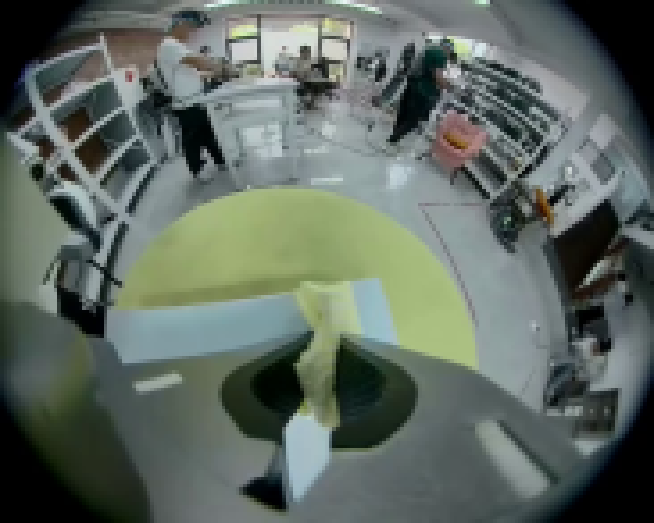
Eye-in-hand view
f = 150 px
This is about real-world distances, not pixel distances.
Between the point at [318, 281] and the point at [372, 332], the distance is 93 millimeters.
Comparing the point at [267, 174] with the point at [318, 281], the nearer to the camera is the point at [318, 281].
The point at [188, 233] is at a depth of 201 millimeters.
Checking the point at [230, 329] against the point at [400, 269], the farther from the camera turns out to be the point at [400, 269].
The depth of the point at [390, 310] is 183 millimeters.
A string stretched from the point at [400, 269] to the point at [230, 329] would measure 215 millimeters.
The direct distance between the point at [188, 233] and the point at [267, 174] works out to 1402 millimeters.
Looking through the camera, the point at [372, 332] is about 117 millimeters away.
